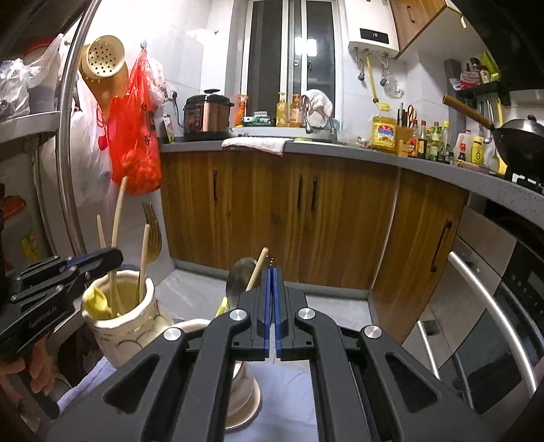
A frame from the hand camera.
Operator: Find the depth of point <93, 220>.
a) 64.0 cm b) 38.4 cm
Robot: a
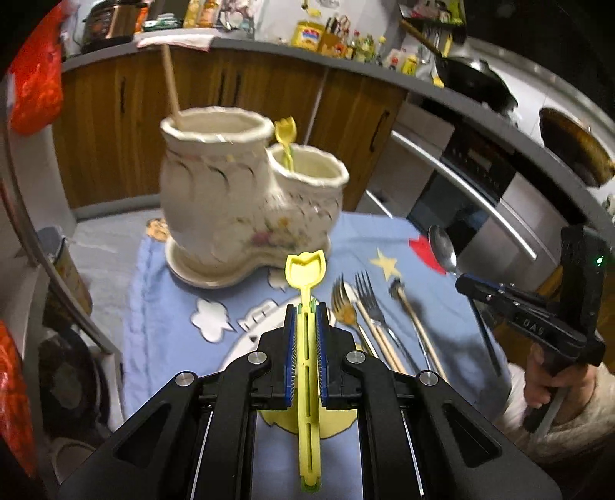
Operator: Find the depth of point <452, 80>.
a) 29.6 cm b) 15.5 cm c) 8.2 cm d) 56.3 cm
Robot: d
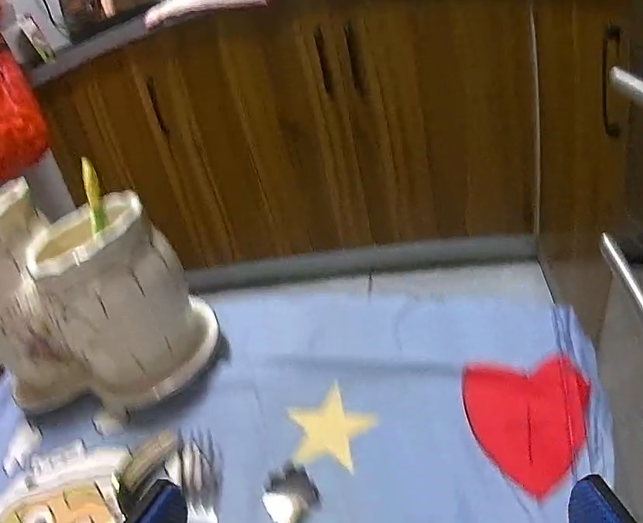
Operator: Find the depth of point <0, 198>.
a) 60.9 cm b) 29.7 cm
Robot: b
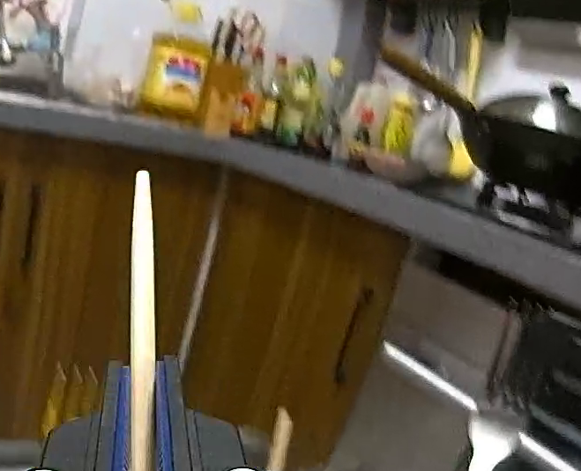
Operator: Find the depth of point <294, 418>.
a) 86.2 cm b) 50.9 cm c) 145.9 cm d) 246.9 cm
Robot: a
